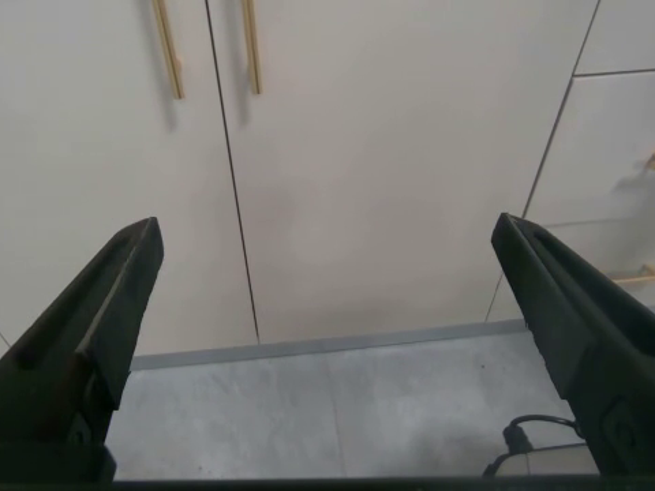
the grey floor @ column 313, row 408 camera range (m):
0.79
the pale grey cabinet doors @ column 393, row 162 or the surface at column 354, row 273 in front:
pale grey cabinet doors @ column 393, row 162
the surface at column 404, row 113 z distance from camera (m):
0.53
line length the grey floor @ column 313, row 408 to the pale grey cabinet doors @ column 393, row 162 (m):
0.46
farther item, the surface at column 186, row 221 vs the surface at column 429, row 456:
surface at column 429, row 456
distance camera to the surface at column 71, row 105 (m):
0.45
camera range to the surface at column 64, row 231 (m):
0.54
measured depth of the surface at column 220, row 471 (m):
0.71
